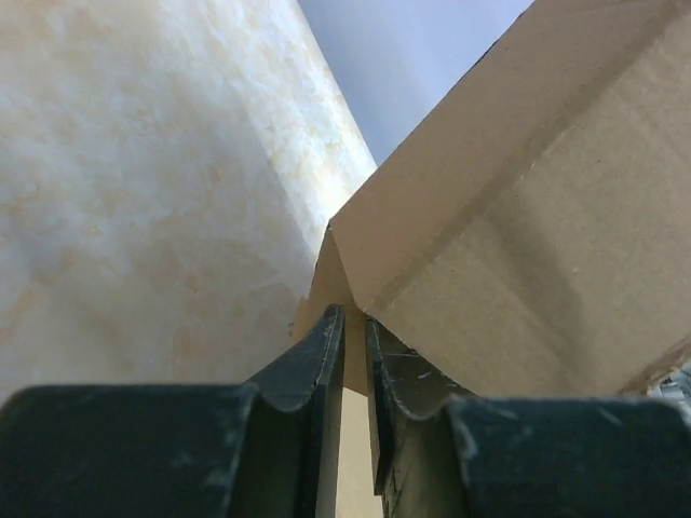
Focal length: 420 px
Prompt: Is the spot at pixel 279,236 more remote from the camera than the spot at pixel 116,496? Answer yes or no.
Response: yes

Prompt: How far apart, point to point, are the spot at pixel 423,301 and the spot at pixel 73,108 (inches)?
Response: approximately 11.3in

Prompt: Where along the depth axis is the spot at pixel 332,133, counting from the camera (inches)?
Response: approximately 25.2in

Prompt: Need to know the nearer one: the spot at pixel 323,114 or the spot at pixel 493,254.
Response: the spot at pixel 493,254

